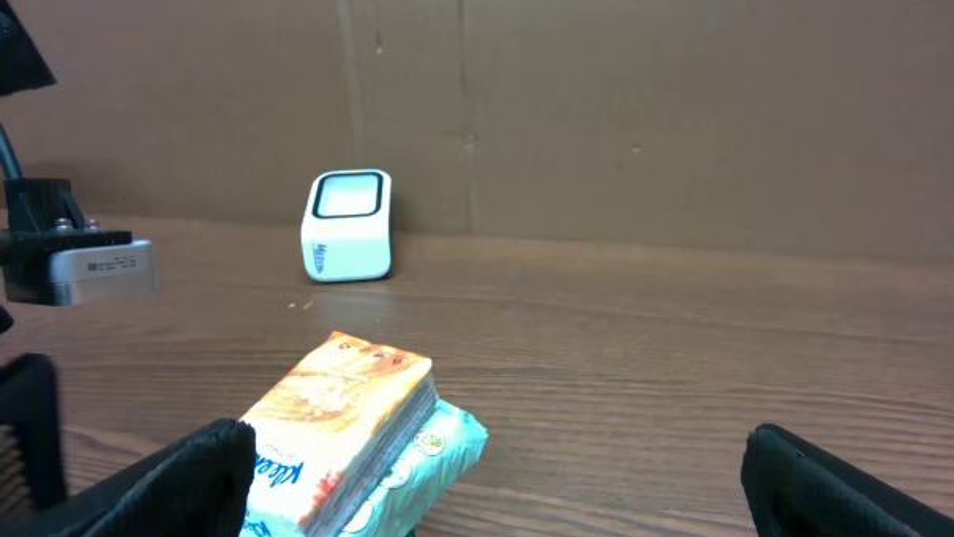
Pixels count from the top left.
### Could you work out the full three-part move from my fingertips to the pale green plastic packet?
2.4 cm left; 7.8 cm down; 7.6 cm forward

